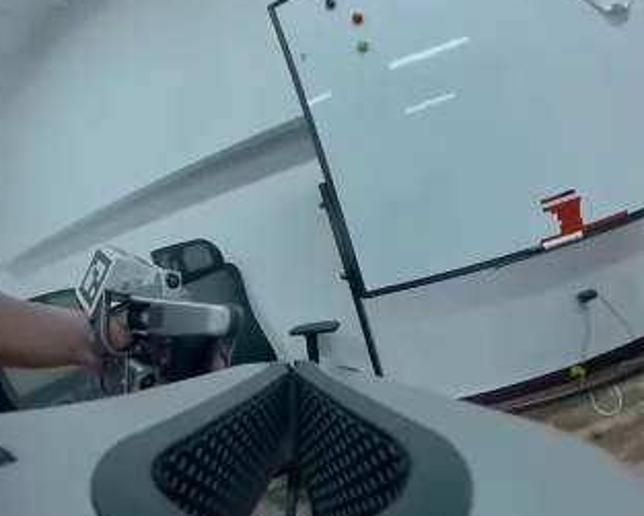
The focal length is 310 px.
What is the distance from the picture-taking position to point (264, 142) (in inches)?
49.69

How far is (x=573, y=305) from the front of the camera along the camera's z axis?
1.16m

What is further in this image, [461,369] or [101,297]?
[461,369]

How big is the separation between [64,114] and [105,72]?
454 millimetres

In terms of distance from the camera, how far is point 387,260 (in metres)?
0.80

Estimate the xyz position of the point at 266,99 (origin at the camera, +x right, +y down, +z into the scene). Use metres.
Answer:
(-0.228, -0.658, 1.178)

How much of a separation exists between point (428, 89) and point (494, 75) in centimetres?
16.7

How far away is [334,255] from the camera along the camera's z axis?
130.0cm

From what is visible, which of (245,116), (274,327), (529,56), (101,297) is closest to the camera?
(101,297)

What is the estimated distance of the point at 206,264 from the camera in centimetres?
133.8

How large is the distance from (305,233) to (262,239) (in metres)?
0.20

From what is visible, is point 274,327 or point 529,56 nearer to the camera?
point 529,56

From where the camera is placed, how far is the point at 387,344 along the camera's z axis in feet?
4.52

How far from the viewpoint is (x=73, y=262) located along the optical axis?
1711 mm

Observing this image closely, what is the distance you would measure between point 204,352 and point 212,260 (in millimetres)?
1156

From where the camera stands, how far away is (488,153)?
0.67 metres

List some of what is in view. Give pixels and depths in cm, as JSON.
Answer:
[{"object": "whiteboard", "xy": [515, 85], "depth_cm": 61.7}]

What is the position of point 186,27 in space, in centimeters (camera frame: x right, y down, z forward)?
(-65.8, -111.6, 118.8)
